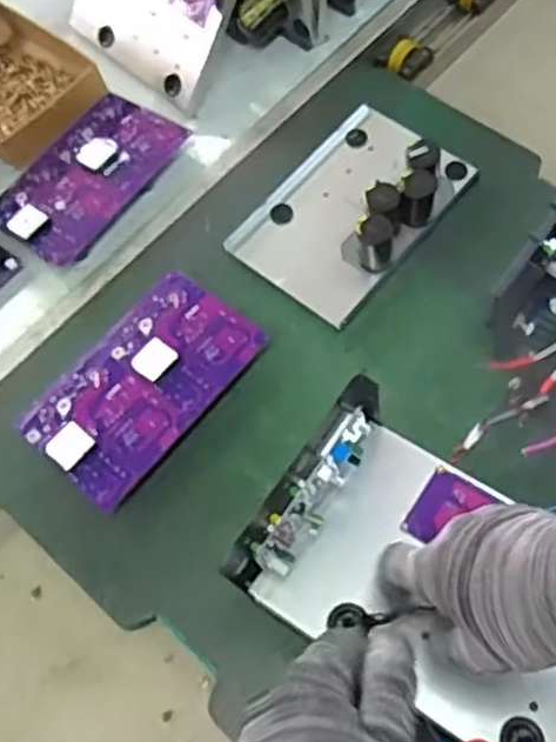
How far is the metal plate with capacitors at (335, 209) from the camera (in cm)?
78.1
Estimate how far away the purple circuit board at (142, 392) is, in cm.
70.3
